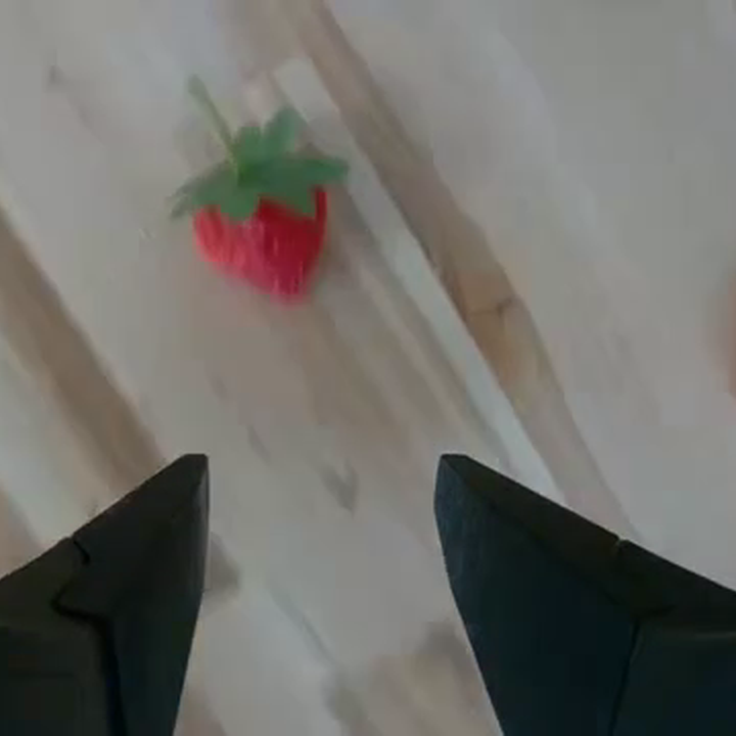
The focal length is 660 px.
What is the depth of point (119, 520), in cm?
7.9
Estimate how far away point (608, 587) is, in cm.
6.4
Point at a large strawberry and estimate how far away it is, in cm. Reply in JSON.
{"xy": [254, 203], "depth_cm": 15.5}
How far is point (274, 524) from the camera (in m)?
0.19
